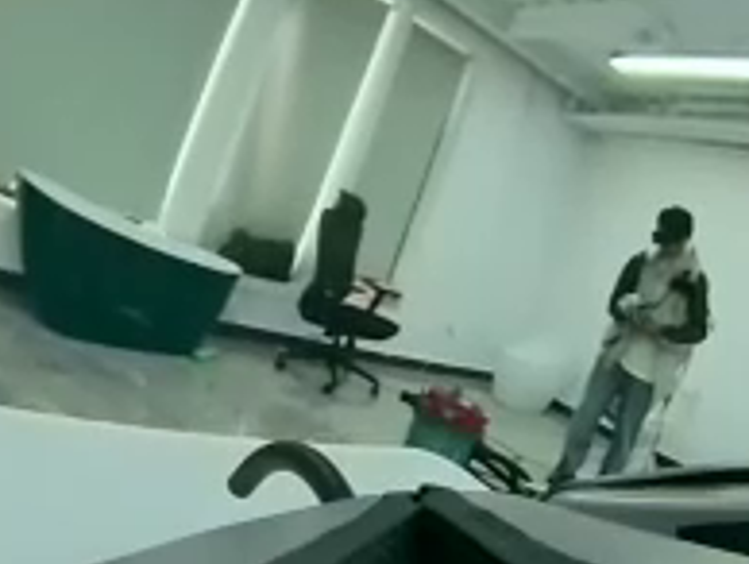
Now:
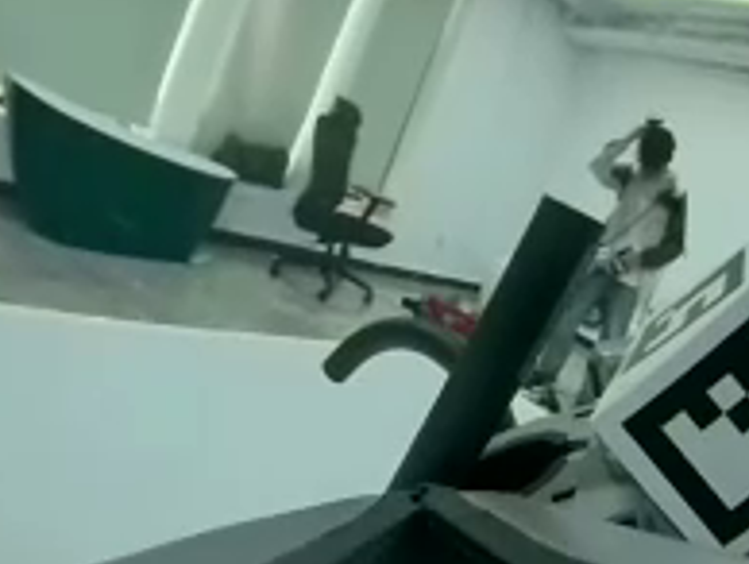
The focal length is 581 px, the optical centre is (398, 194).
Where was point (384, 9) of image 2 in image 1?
[387, 104]
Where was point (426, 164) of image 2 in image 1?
[433, 254]
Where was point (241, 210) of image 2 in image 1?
[247, 303]
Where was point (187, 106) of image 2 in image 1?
[194, 202]
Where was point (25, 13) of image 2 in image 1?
[38, 112]
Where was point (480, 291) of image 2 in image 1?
[491, 379]
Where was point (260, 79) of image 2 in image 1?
[266, 175]
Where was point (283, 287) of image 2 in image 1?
[289, 381]
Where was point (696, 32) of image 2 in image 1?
[697, 112]
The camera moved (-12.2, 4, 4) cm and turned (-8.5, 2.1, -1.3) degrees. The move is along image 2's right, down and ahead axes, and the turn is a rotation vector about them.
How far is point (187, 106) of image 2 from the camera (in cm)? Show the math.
Same point in image 1: (194, 202)
Lens distortion: too large to triangulate
Estimated depth ≈ 378.6 cm
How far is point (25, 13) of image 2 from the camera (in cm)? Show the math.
Same point in image 1: (38, 112)
Lens distortion: too large to triangulate
Estimated depth ≈ 310.4 cm
